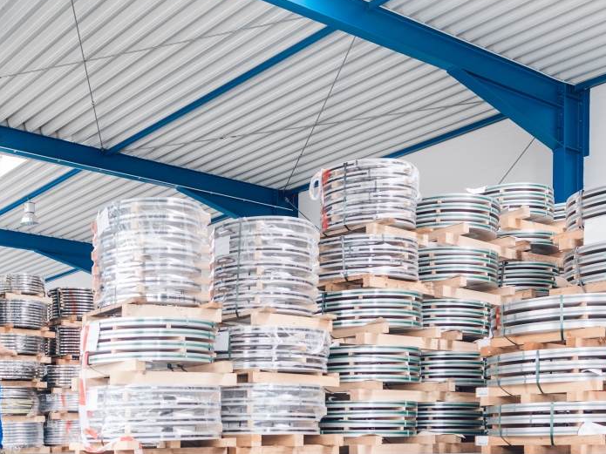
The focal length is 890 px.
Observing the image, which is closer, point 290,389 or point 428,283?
point 290,389

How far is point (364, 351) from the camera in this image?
7.43m

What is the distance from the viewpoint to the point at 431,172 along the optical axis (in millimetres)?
15745

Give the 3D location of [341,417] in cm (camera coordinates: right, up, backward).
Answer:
(32, -160, -734)

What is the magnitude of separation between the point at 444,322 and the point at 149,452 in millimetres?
3171

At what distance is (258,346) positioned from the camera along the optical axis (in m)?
6.82

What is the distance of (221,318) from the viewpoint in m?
6.87

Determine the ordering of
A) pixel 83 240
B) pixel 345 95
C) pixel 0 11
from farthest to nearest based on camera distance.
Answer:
pixel 83 240
pixel 345 95
pixel 0 11

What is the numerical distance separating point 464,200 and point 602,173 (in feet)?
15.9

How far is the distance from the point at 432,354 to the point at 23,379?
7.32 m

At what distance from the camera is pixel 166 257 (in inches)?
257

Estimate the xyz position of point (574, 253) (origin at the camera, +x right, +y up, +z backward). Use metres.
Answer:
(2.40, -0.23, -7.76)

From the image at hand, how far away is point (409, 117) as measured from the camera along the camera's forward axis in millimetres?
15118

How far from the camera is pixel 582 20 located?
11.5 meters

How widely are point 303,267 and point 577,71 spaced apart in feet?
23.9

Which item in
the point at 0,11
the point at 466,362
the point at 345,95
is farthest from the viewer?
the point at 345,95

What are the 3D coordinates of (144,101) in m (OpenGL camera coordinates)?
(-2.60, 2.05, -14.68)

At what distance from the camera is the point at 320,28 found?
12.2m

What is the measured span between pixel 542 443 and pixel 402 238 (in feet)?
7.51

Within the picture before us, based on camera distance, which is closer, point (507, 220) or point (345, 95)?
point (507, 220)

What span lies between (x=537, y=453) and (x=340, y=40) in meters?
7.53

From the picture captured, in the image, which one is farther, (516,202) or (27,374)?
(27,374)

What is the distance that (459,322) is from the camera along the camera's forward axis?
815cm
